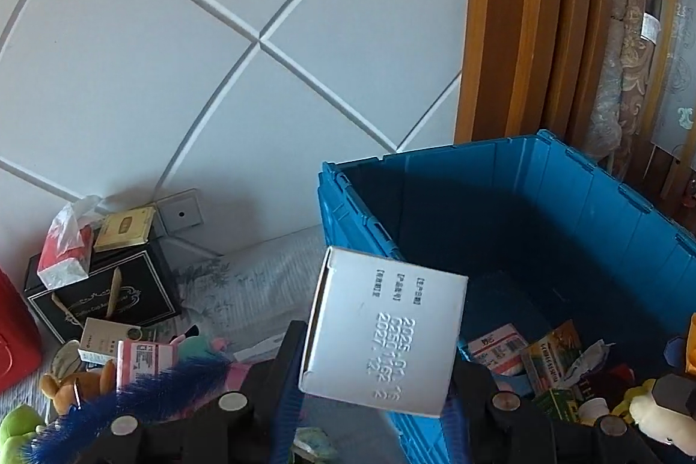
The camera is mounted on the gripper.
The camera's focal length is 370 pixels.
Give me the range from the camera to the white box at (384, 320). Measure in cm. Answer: 8.3 cm.
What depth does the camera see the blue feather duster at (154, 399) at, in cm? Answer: 36.5 cm.
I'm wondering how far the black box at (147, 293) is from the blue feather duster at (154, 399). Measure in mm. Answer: 276 mm.
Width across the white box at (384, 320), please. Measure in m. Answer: 0.035 m.
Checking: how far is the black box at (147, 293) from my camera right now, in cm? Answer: 58.4 cm.
